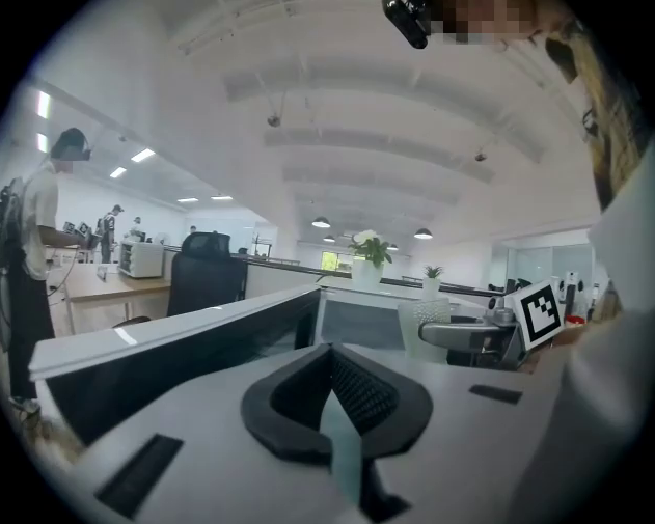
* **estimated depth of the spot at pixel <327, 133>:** 265.9cm
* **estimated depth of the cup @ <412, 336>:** 18.0cm
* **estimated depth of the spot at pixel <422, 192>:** 355.5cm
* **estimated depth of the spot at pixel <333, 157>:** 328.4cm
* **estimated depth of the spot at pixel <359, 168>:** 346.4cm
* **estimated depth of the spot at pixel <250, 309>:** 13.7cm
